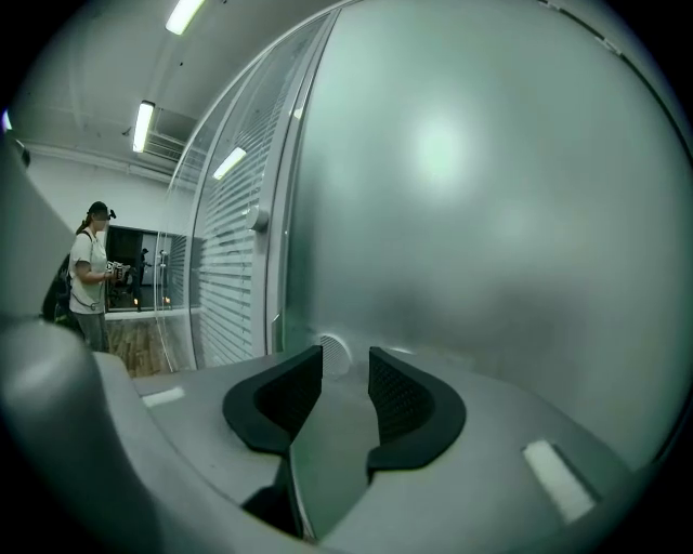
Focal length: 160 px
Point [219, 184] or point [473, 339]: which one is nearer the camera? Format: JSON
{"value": "point [473, 339]"}
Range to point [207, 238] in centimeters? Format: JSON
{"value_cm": 33.3}
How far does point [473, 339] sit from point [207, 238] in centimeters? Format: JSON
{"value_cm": 51.9}
